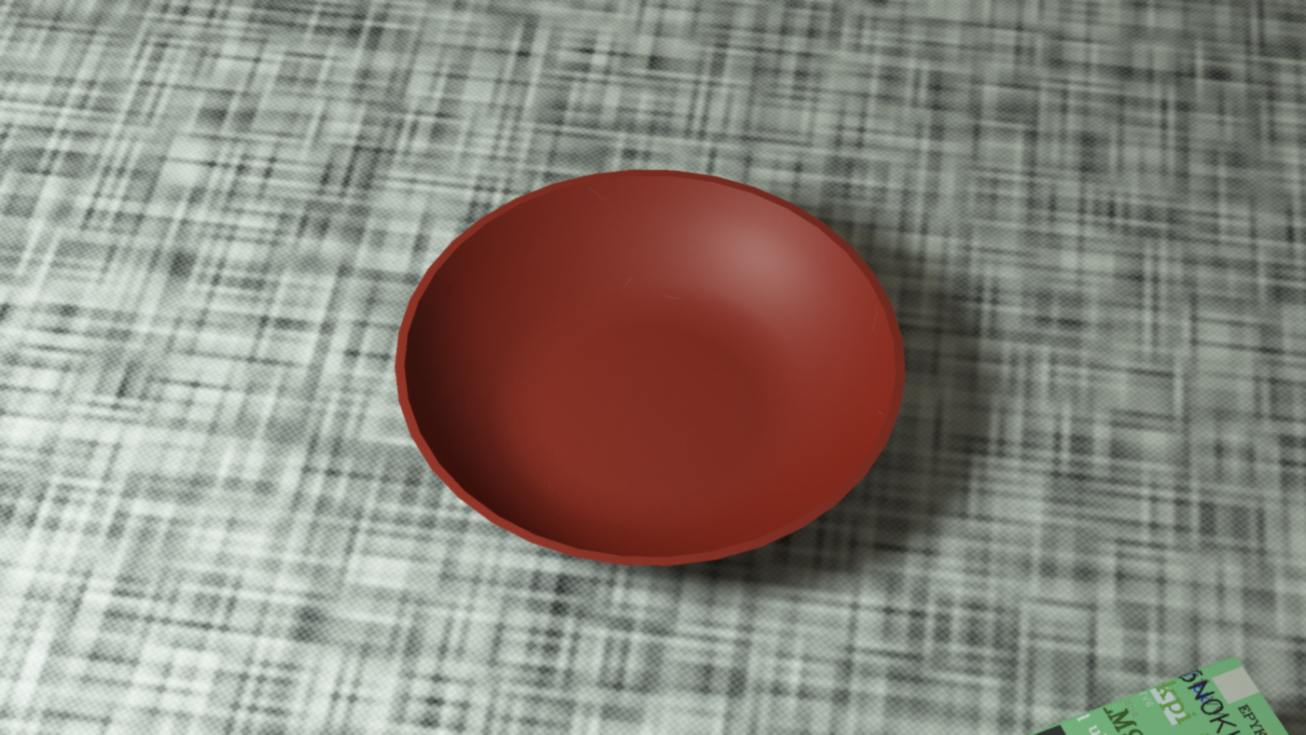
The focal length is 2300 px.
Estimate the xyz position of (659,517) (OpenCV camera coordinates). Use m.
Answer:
(0.002, 0.046, 0.712)

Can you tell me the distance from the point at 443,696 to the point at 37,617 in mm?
127

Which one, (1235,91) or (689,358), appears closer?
(689,358)

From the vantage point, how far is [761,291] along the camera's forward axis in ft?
2.495

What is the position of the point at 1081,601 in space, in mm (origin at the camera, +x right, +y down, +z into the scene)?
(130, 71, 699)

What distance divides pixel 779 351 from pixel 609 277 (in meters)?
0.063

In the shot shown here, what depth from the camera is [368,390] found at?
2.453ft

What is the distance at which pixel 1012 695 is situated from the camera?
678 millimetres

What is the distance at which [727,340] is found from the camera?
29.79 inches

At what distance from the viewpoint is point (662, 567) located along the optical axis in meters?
0.705

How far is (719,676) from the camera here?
2.234ft

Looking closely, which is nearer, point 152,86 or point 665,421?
point 665,421

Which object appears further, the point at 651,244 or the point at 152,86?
the point at 152,86

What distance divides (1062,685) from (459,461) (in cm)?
19.4

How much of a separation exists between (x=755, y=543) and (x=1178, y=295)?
0.642 ft

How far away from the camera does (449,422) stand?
0.718 meters

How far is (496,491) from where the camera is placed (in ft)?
2.308
